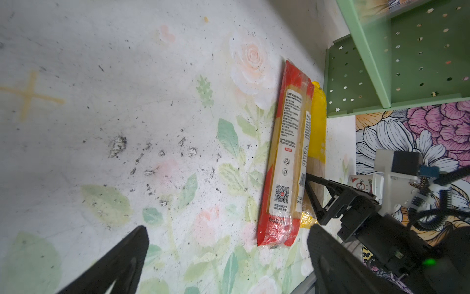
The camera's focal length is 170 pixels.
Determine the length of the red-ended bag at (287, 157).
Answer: approximately 275 millimeters
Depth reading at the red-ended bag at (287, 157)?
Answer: approximately 259 millimeters
